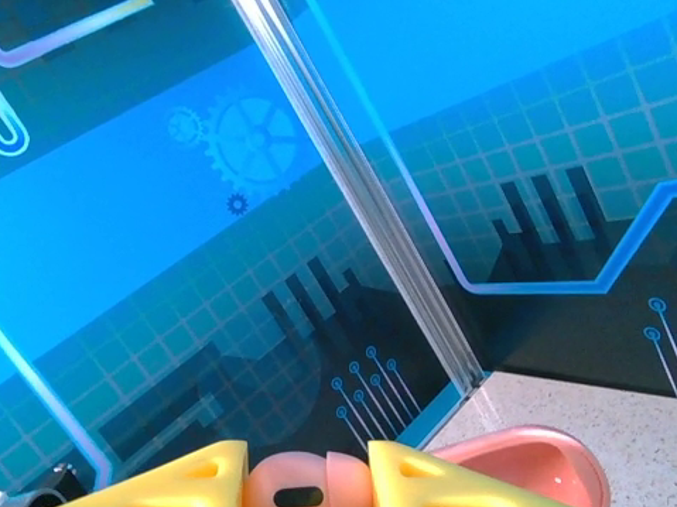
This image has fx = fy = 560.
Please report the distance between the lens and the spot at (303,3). 73.9 centimetres
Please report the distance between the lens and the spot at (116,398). 64.5 centimetres
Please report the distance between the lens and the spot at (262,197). 76.3 centimetres
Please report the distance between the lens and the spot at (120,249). 66.0 centimetres
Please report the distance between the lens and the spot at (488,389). 83.5 centimetres
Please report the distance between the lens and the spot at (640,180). 54.3 centimetres
